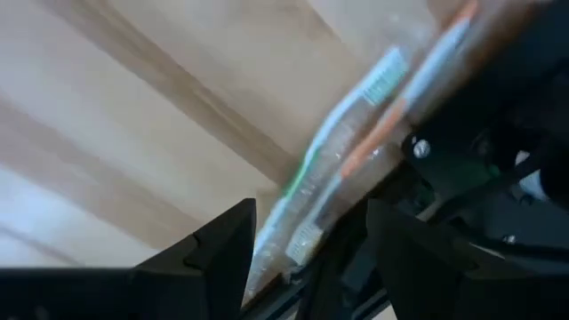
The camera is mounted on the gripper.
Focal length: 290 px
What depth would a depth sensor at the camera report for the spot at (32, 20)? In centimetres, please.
13.2 cm or so.

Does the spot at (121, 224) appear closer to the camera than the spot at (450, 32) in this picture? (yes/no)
no

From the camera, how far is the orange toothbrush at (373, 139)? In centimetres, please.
Approximately 16.9 cm.

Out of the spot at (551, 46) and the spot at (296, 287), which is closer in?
The spot at (551, 46) is the nearer one.

